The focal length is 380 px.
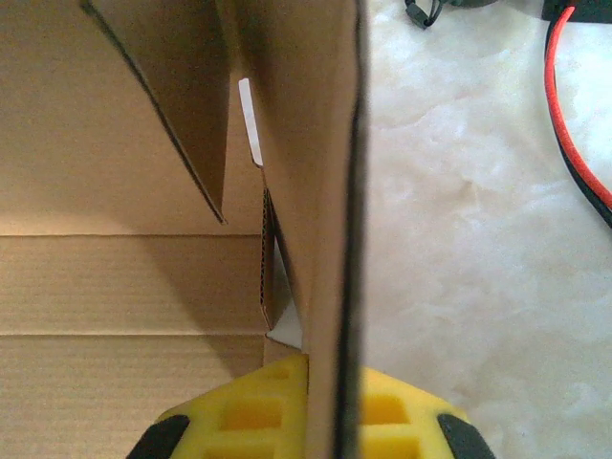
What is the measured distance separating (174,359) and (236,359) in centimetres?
2.9

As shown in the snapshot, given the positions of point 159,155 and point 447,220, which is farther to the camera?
point 447,220

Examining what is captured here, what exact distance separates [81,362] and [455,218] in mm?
179

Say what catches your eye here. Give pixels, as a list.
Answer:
- upright cardboard wall (320,192)
- red cable (558,119)

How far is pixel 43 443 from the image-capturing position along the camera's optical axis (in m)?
0.159

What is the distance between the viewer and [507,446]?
12.5 cm

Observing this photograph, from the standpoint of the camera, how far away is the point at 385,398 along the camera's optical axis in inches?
2.76

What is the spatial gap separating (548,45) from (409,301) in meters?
0.134

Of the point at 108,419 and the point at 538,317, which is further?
the point at 108,419

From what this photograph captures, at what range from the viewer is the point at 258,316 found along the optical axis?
17.2cm

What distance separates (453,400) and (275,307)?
0.266ft

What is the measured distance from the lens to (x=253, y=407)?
0.071m

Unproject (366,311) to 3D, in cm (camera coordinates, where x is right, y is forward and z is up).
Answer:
(2.5, 15.9, -3.3)

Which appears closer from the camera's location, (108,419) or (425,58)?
(108,419)

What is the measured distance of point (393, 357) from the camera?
0.148 meters

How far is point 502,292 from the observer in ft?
0.475

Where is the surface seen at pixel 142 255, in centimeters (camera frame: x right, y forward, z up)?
(-8.1, 18.7, -1.1)

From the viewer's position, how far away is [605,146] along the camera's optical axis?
15.4 cm
